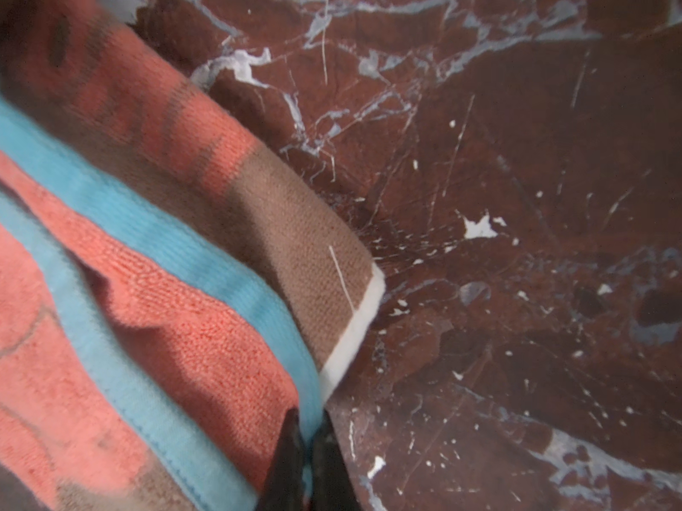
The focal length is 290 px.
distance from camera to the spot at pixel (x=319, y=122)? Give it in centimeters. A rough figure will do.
About 11 centimeters.
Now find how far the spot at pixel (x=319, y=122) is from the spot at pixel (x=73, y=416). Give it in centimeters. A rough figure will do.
About 12 centimeters.
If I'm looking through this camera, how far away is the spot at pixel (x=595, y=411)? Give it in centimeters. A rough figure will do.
About 13 centimeters.
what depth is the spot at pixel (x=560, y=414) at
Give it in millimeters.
About 127 millimeters.
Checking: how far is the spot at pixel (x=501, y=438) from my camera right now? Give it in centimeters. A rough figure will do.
About 13 centimeters.
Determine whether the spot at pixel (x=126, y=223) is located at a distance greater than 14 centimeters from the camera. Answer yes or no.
No.
